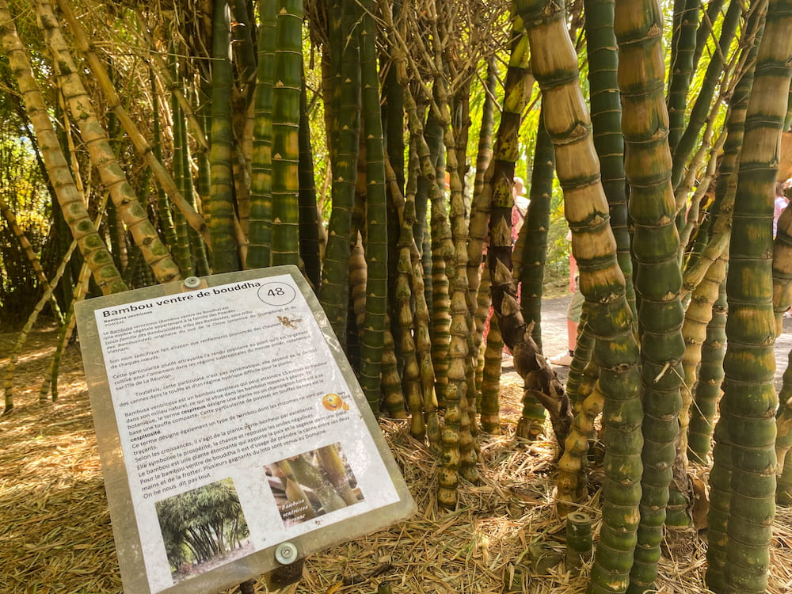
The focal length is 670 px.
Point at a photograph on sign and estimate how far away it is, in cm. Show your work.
Position in the image: (203, 529)
Opposite edges: (170, 572), (235, 489)
Span in pixels = sqrt((235 - 170)^2 + (572 - 489)^2) = 105 px
Actual span ≈ 10.6 cm
Distance from the camera = focal length * actual span / span in pixels = 670 * 10.6 / 105 = 67.6 cm
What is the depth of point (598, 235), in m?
0.840
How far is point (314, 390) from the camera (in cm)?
78.2
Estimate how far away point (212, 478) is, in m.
0.700
